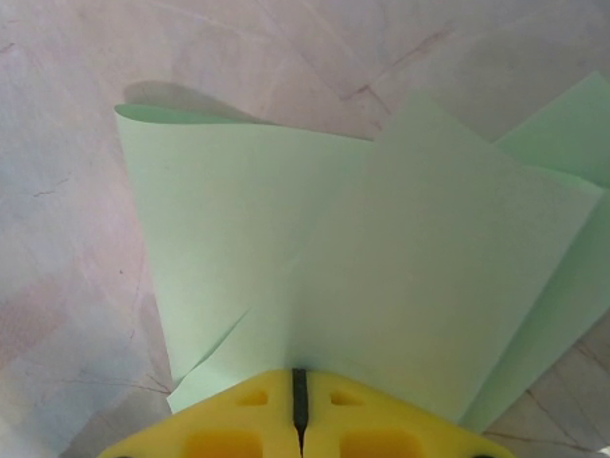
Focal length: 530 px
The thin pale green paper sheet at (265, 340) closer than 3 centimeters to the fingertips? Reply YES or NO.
YES
